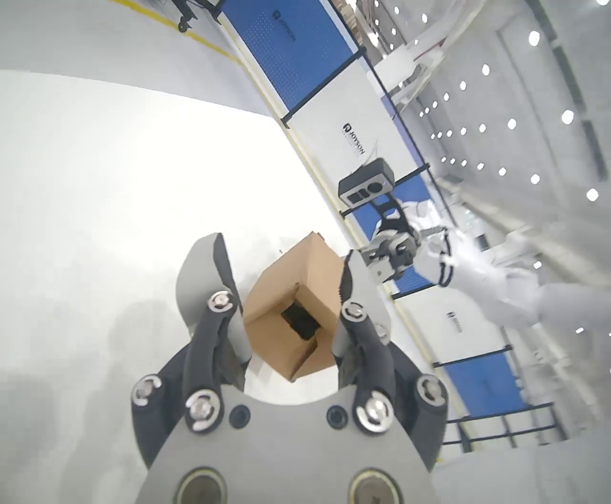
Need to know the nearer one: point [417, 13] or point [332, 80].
Looking at point [417, 13] and point [332, 80], what sits nearer the lens is point [332, 80].
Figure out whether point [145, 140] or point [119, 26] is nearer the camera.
Out of point [119, 26] and point [145, 140], closest to the camera is point [145, 140].
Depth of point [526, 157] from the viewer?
From where the picture was taken, point [526, 157] is about 4.381 m away.
